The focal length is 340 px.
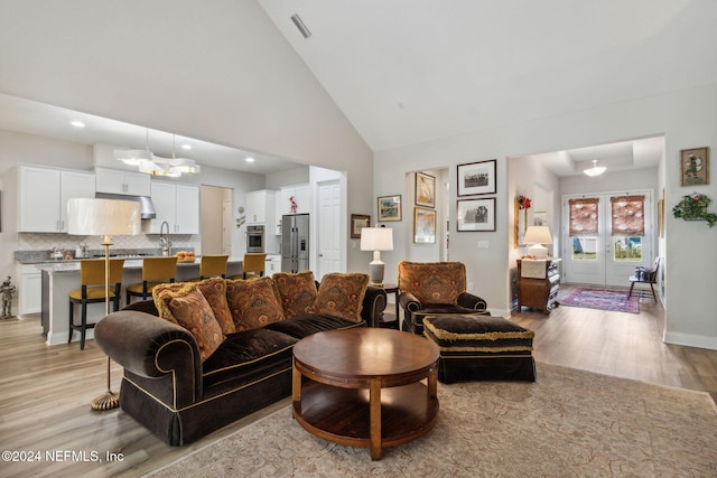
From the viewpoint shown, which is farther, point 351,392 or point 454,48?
point 454,48

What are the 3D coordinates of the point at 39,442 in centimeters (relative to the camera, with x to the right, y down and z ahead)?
(-186, 119, 196)

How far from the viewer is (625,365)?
314 centimetres

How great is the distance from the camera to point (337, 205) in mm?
6250

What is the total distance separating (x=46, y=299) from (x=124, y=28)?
3.12 m

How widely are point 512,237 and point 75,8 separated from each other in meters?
5.72

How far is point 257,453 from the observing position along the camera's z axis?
1.83 metres

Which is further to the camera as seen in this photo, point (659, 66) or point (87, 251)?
point (87, 251)

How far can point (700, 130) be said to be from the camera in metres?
3.63

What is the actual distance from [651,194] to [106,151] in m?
11.4

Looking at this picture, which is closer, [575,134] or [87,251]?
[575,134]

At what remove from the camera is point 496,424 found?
2.11 meters

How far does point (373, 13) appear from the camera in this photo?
12.9 feet

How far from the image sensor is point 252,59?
13.6ft

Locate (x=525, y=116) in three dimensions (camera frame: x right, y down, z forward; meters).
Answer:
(2.32, -1.69, 4.64)

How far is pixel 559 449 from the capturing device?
1.87 m

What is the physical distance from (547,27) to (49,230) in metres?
7.43

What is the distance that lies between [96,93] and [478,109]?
4.42 metres

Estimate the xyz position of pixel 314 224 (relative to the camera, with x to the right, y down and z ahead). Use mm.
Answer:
(-852, -280, 6469)

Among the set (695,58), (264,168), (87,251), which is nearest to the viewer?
(695,58)

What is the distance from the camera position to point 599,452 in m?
1.85

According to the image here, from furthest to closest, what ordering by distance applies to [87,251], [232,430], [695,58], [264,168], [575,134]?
[264,168] → [87,251] → [575,134] → [695,58] → [232,430]

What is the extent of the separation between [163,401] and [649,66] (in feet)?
17.5
